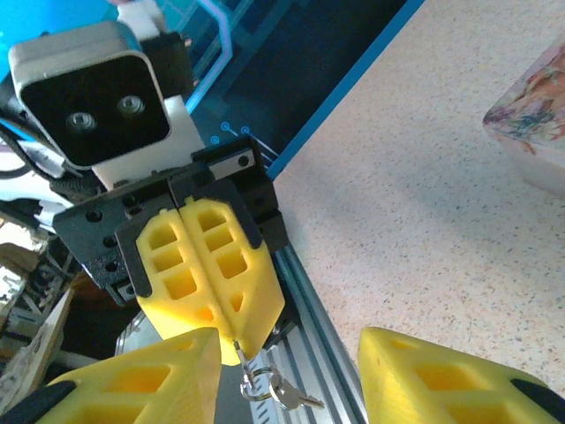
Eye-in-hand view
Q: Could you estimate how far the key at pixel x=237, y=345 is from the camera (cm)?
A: 11.1 centimeters
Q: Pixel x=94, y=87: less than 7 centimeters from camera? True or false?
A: false
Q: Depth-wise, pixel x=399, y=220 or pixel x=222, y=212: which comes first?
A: pixel x=222, y=212
